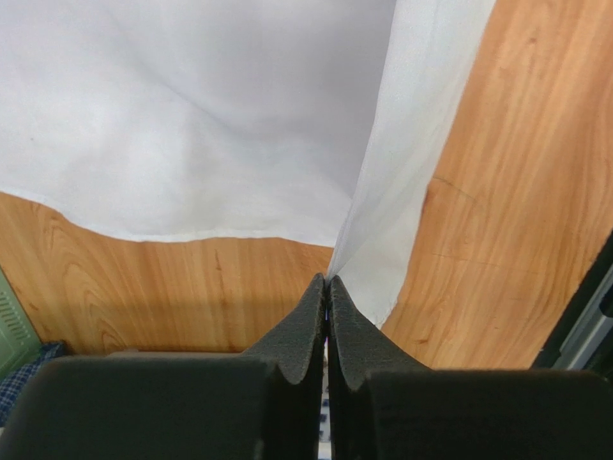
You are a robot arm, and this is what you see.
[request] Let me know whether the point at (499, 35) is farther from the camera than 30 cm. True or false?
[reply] False.
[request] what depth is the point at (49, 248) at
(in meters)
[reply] 0.342 m or so.
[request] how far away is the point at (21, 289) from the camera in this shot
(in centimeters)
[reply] About 38.0 cm.
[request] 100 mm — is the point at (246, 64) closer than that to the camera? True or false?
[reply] False.
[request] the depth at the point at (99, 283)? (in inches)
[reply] Depth: 14.0 in.
